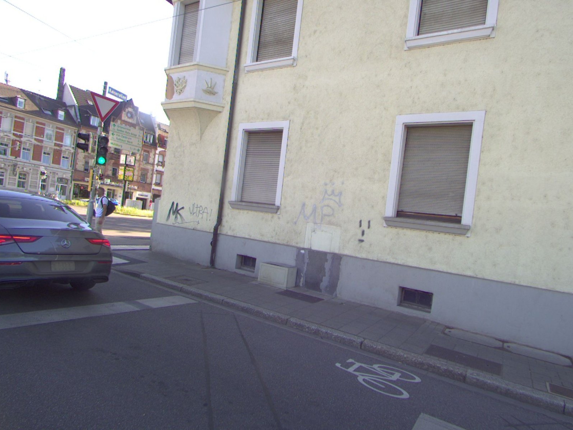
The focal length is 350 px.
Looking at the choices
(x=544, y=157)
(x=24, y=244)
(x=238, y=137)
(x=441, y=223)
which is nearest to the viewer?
(x=24, y=244)

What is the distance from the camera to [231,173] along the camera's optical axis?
9.08 meters

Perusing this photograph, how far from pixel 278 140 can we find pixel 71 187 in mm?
57795

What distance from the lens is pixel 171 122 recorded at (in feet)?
34.5

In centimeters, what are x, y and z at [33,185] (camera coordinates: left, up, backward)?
(3594, 405, -5180)

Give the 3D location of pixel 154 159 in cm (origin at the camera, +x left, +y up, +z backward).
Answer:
(2469, 986, -6757)

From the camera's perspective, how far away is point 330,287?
722 centimetres

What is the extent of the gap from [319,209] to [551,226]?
13.5 ft

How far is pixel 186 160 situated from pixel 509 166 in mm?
7834

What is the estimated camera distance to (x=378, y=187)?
272 inches

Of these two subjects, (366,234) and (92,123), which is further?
(92,123)

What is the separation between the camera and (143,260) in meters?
9.23

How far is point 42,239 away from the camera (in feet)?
14.5

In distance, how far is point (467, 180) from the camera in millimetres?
6034

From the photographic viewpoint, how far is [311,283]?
24.5ft

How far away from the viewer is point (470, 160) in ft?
19.8

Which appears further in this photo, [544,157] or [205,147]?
[205,147]

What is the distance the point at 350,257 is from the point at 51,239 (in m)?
4.97

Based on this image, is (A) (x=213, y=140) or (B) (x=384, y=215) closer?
(B) (x=384, y=215)

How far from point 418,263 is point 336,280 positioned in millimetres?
1676

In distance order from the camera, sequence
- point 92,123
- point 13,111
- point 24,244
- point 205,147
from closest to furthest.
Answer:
point 24,244 < point 205,147 < point 13,111 < point 92,123

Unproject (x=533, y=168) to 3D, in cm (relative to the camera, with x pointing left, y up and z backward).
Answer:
(-395, 71, -552)

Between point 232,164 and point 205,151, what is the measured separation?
1.08 m
